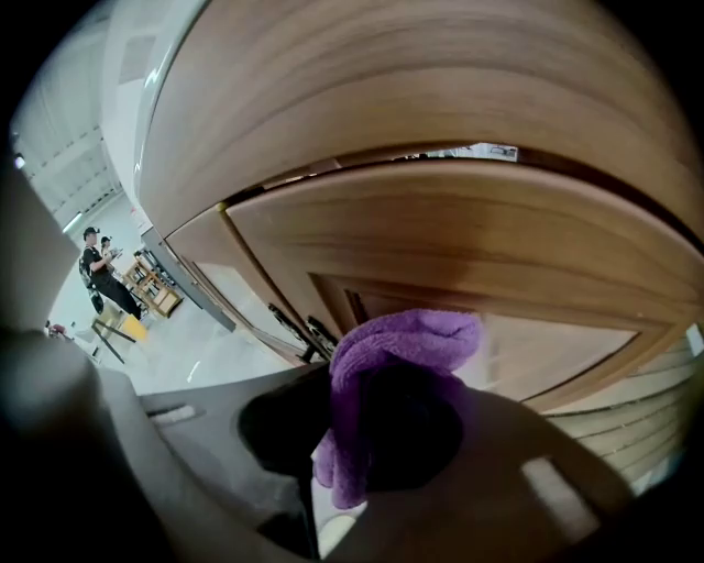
From the lens, the surface at (330,260) is about 8.2 cm away.
From the lens, the surface at (308,229) is about 7.1 cm away.
From the lens, the surface at (318,318) is about 12.2 cm away.
From the lens, the surface at (287,175) is about 5.9 cm away.
